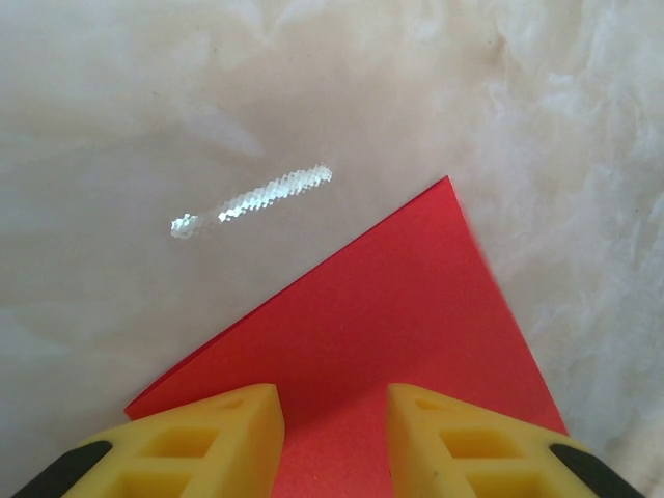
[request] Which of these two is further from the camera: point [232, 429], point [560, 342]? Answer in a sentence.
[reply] Of point [232, 429] and point [560, 342], the one with the larger depth is point [560, 342].
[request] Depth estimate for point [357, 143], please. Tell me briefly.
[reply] The scene depth at point [357, 143] is 9.8 cm.
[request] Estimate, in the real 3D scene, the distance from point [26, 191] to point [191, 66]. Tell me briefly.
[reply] The estimated distance from point [191, 66] to point [26, 191] is 3.7 cm.
